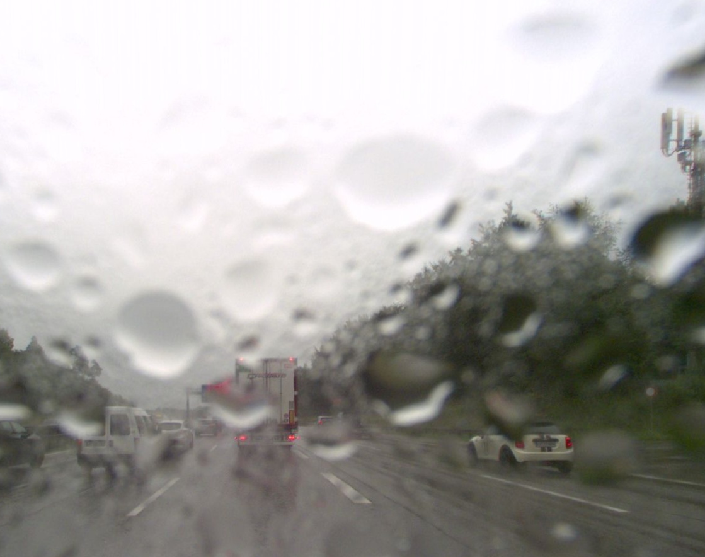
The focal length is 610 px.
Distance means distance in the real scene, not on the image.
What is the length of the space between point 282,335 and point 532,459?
41.2 ft

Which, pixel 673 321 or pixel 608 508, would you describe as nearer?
pixel 608 508

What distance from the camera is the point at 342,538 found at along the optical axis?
7.17m

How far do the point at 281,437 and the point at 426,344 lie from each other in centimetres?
4645

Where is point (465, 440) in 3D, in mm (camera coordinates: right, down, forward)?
(7148, 10380, 40168)

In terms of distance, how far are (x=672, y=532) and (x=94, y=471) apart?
13.0 m

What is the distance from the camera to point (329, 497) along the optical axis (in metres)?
23.9

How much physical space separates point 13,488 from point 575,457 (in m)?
13.2

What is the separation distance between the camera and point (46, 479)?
14335mm

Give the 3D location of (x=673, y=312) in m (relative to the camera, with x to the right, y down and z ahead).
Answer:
(23.11, 2.99, 50.30)

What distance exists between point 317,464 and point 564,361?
20.1 metres

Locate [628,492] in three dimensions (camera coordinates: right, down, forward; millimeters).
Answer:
(5129, 4032, 12008)

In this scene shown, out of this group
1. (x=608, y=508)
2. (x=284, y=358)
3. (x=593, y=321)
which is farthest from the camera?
(x=593, y=321)

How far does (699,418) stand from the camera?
33.7m

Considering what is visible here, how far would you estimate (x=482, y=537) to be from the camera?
7278 millimetres

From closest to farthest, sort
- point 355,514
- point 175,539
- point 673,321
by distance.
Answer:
1. point 175,539
2. point 355,514
3. point 673,321

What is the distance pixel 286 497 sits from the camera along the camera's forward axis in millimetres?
23913

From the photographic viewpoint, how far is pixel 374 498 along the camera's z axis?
10829 mm

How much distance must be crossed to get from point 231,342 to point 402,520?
17474 mm

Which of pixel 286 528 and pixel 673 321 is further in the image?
pixel 673 321

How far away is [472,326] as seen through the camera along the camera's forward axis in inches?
2232

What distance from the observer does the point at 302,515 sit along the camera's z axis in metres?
23.7

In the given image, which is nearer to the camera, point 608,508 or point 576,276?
point 608,508
